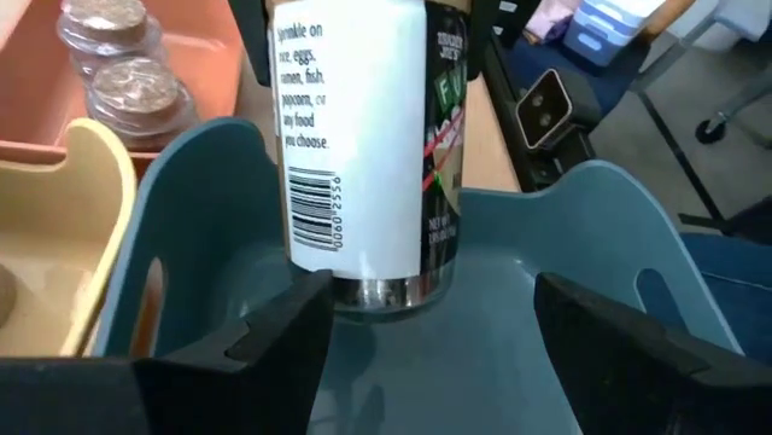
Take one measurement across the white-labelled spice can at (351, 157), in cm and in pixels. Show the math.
Physical span ≈ 5.0 cm
Edge pixels: (279, 157), (461, 157)
Span in pixels = 461 - 279 = 182 px
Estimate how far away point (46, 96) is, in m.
0.196
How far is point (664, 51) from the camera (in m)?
1.202
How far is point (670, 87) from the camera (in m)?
2.175
